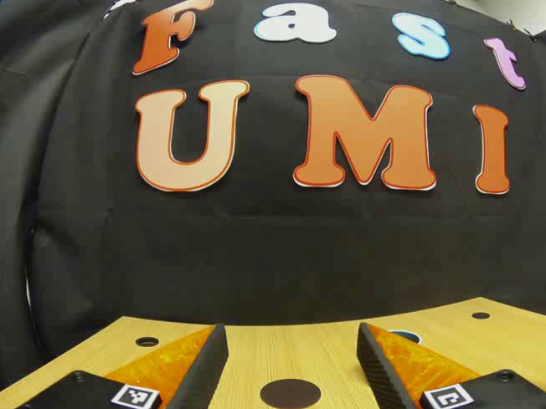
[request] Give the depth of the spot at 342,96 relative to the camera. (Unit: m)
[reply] About 0.621 m
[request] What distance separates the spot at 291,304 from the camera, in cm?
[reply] About 62.3 cm
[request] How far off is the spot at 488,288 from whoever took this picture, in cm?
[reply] About 58.7 cm
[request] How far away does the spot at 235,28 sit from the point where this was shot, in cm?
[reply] About 63.4 cm
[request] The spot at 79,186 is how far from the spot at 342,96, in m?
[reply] About 0.769 m
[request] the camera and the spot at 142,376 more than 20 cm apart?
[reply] No
